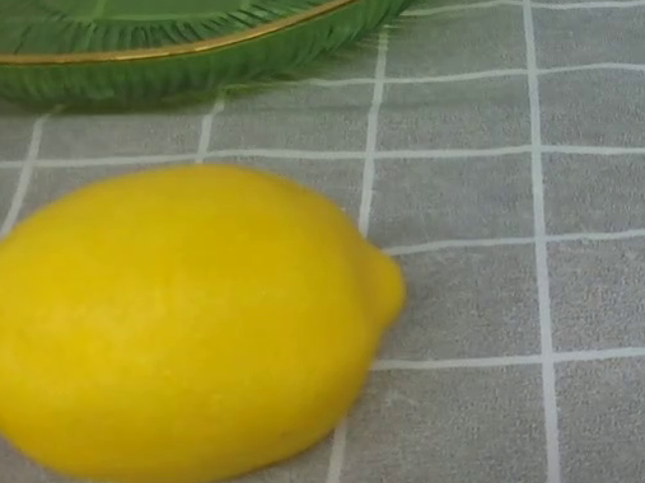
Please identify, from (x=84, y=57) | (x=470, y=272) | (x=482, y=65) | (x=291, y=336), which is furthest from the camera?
(x=482, y=65)

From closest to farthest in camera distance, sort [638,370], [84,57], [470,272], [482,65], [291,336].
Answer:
[291,336], [638,370], [470,272], [84,57], [482,65]

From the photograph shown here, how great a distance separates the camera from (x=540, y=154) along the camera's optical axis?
32.0 centimetres

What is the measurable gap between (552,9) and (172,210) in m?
0.186

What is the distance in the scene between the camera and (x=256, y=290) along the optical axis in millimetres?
227

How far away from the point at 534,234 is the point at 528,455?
69 millimetres

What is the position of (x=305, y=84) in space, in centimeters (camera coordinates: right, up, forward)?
(-0.5, 4.8, 35.9)

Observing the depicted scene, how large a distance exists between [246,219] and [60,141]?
0.136m

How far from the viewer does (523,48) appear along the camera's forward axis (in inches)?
14.11

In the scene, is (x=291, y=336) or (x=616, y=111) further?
(x=616, y=111)

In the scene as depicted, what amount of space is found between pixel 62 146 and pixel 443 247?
0.121 meters

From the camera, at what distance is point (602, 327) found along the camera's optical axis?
0.271m

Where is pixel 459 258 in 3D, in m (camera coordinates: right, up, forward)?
(0.035, -0.005, 0.295)

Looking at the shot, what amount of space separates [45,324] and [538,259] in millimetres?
123

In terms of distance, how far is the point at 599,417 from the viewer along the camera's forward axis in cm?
25.3

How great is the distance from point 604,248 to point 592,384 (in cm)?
4.5

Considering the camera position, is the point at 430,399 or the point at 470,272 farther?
the point at 470,272

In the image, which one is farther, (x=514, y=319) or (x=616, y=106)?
(x=616, y=106)

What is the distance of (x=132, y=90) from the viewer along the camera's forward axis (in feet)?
1.115

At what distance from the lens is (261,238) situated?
0.232 m

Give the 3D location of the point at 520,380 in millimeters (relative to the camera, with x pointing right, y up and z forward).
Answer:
(45, -32, 264)

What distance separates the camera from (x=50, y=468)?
269 millimetres

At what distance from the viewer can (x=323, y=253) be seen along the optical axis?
0.235m
